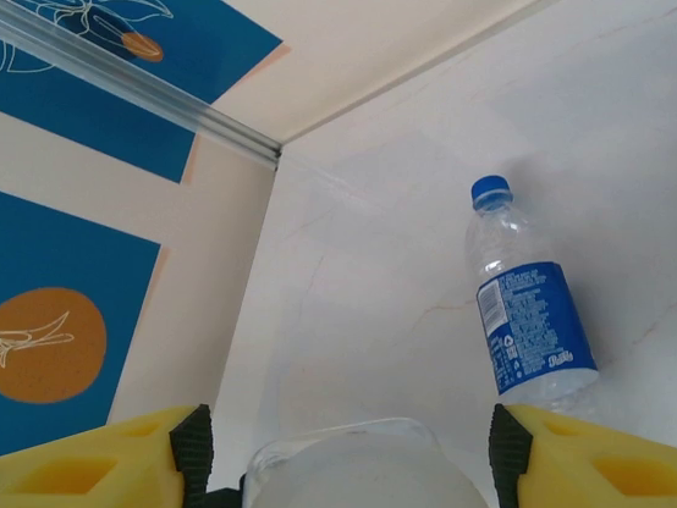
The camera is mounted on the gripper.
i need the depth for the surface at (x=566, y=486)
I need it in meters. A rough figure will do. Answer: 0.06 m
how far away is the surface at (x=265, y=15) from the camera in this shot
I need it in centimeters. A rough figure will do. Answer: 58 cm
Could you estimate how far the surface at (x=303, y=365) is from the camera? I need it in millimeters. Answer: 571 mm
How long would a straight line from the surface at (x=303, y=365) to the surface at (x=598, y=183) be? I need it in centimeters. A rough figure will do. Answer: 37 cm
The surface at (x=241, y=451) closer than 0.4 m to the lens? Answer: No
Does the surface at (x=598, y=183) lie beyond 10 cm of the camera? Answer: Yes
